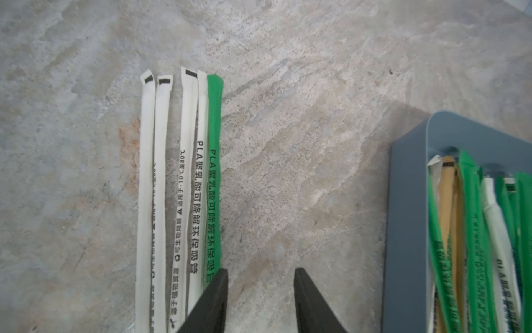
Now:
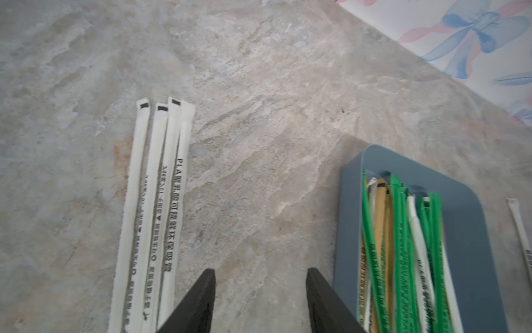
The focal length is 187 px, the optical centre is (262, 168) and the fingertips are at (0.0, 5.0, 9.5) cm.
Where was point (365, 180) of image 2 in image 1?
[424, 159]
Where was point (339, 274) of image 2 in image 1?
[389, 277]
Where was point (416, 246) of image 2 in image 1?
[496, 242]
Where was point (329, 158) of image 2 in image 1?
[374, 133]
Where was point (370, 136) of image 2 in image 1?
[426, 102]
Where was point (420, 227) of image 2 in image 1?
[502, 218]
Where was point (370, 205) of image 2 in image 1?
[434, 191]
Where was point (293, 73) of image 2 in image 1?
[326, 28]
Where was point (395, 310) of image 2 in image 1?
[469, 325]
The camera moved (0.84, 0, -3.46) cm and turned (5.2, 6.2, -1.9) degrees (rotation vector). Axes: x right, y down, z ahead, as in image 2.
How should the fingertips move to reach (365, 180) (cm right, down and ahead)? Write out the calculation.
Match in image 1: (424, 159)
Lens distortion: small
Corrected for the turn = (424, 159) rotated by (-5.2, -6.2, 1.9) degrees = (392, 181)
Disparity in x = 392 - 365 = 27 px
Pixels from centre = 392 - 262 = 130 px
Depth = (focal length × move right - pixels from centre × move ahead) / disparity = (187 × 0.84 - 130 × (-3.46)) / 27 = (157.08 - (-449.8)) / 27 = 606.88 / 27 = 22.5 cm
Right of the camera = (x - centre x) × depth / focal length = (365 - 262) × 22.5 / 187 = 12.4 cm
Down from the camera = (y - centre y) × depth / focal length = (180 - 168) × 22.5 / 187 = 1.4 cm
From the fingertips = (right, down, depth) - fingertips = (12.4, 1.4, 22.5) - (0.0, 5.0, 9.5) = (12.4, -3.6, 13.0) cm
Between the fingers? no
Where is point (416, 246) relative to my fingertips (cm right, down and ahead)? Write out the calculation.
Match in image 1: (496, 242)
Lens distortion: small
Corrected for the turn = (496, 242) rotated by (-5.2, -6.2, 1.9) degrees = (455, 259)
Disparity in x = 455 - 416 = 39 px
Pixels from centre = 455 - 262 = 193 px
Depth = (focal length × move right - pixels from centre × move ahead) / disparity = (187 × 0.84 - 193 × (-3.46)) / 39 = (157.08 - (-667.78)) / 39 = 824.86 / 39 = 21.2 cm
Right of the camera ≈ 17.6 cm
Down from the camera ≈ 8.3 cm
From the fingertips = (right, down, depth) - fingertips = (17.6, 8.3, 21.2) - (0.0, 5.0, 9.5) = (17.6, 3.3, 11.7) cm
Between the fingers? no
